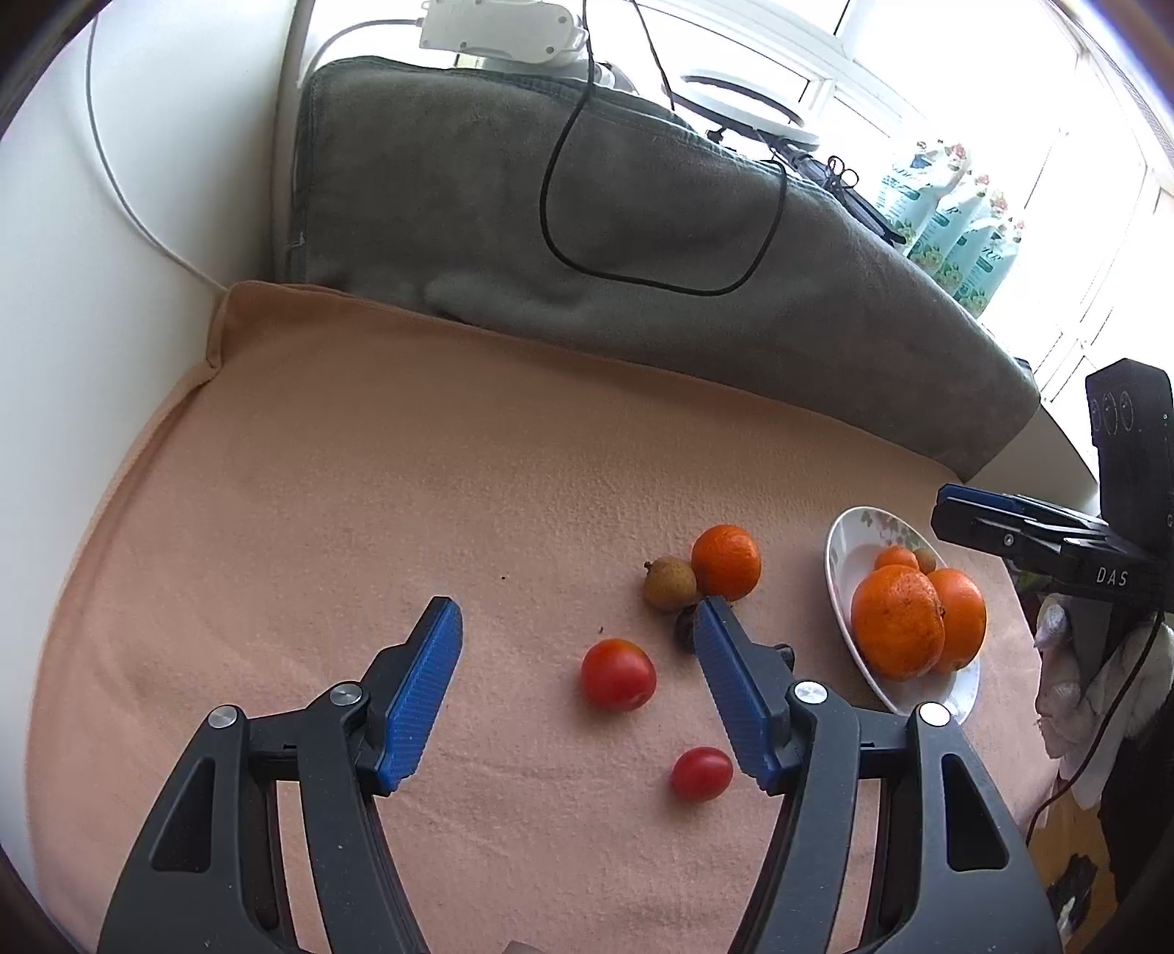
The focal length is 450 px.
<question>Give me the width of the longan at (670, 584), please. Give it in centimeters.</question>
<answer>2.7</answer>
<question>Out of the longan at (670, 584) and the floral plate at (844, 544), which one is the farther away?</question>
<answer>floral plate</answer>
<question>I need to know which is nearer the camera, the grey blanket roll at (624, 243) or the mandarin at (726, 562).</question>
<answer>mandarin</answer>
